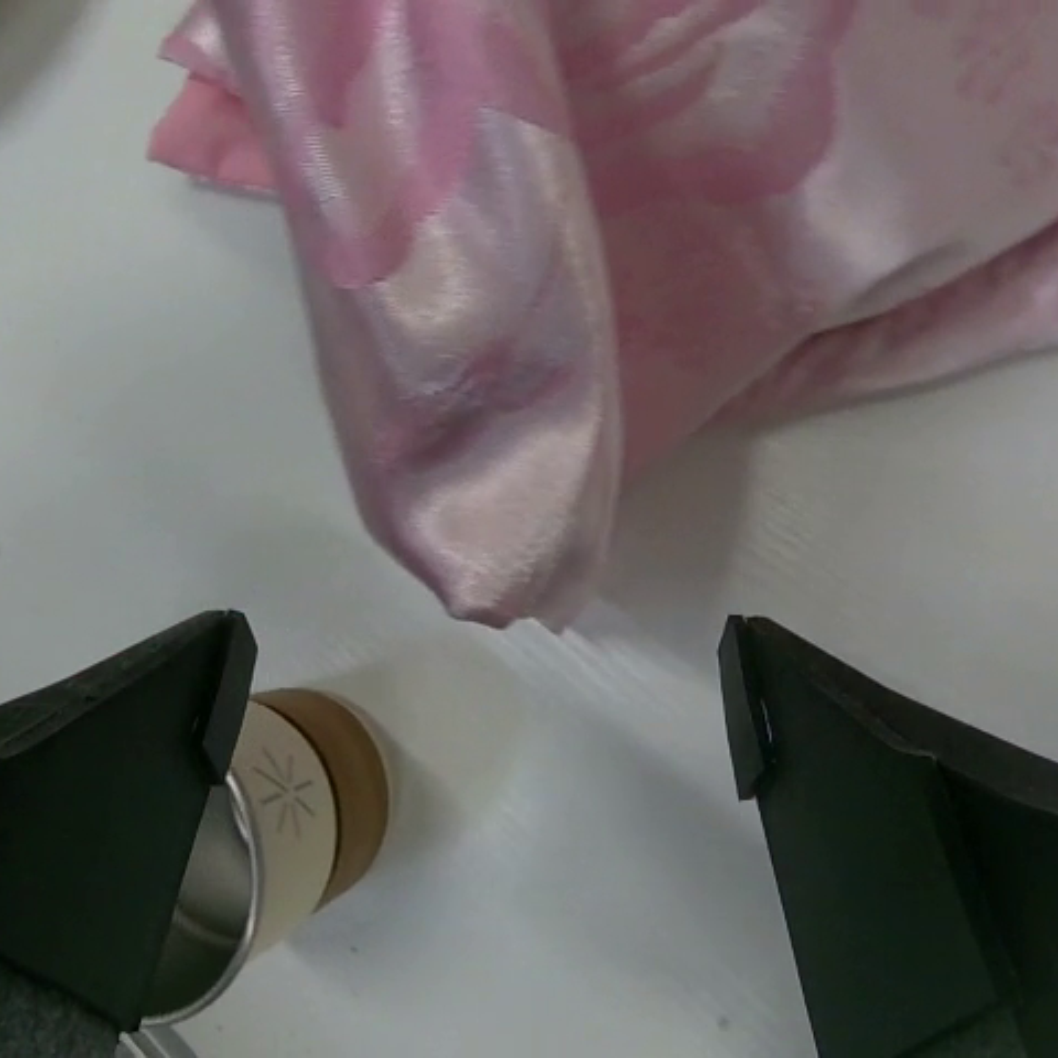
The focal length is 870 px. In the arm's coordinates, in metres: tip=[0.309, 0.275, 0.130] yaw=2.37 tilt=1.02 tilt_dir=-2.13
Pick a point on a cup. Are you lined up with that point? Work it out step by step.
Cup: at (292, 827)
Spot straight below the gripper: (622, 627)
Gap right in the picture ≈ -0.076 m
Gap up in the picture ≈ -0.051 m
Picture right, in the arm's axes = (cos(yaw), sin(yaw)) = (cos(2.37), sin(2.37)) = (-0.717, 0.697)
Picture up, in the arm's axes = (-sin(yaw), cos(yaw)) = (-0.697, -0.717)
Move = gap right * picture right + gap up * picture up = -0.076 * (-0.717, 0.697) + (-0.051) * (-0.697, -0.717) = (0.090, -0.016) m
New position = tip + move = (0.309, 0.275) + (0.090, -0.016) = (0.399, 0.259) m
Length of the move = sqrt(0.090^2 + (-0.016)^2) = 0.091 m
Lined up (within 0.02 m)? 0.091 >= 0.02, so no
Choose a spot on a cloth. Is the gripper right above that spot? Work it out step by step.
Cloth: at (563, 303)
Spot straight below the gripper: (622, 627)
Gap right in the picture ≈ 0.023 m (as if seen from straight overhead; perspective puts the point's pixel left of the landing spot)
Gap up in the picture ≈ 0.047 m
Picture right, in the arm's axes = (cos(yaw), sin(yaw)) = (cos(2.37), sin(2.37)) = (-0.717, 0.697)
Picture up, in the arm's axes = (-sin(yaw), cos(yaw)) = (-0.697, -0.717)
Move = gap right * picture right + gap up * picture up = 0.023 * (-0.717, 0.697) + 0.047 * (-0.697, -0.717) = (-0.049, -0.018) m
New position = tip + move = (0.309, 0.275) + (-0.049, -0.018) = (0.260, 0.257) m
Length of the move = sqrt((-0.049)^2 + (-0.018)^2) = 0.052 m
Lined up (within 0.02 m)? 0.052 >= 0.02, so no
